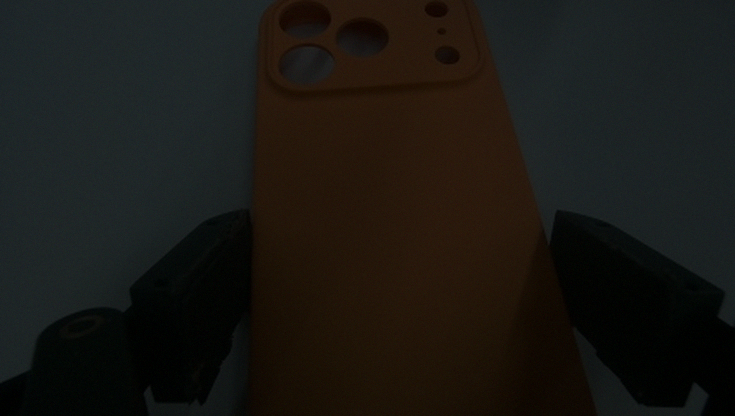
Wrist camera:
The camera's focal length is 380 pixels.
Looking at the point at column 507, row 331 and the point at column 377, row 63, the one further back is the point at column 377, row 63.
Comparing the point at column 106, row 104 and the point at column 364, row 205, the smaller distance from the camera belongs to the point at column 364, row 205.
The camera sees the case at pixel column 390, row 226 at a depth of 9 centimeters.
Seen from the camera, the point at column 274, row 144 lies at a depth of 9 centimeters.
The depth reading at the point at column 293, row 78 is 12 centimeters.
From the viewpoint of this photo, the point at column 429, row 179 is 9 centimeters away.
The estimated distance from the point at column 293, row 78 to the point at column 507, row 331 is 10 centimeters.
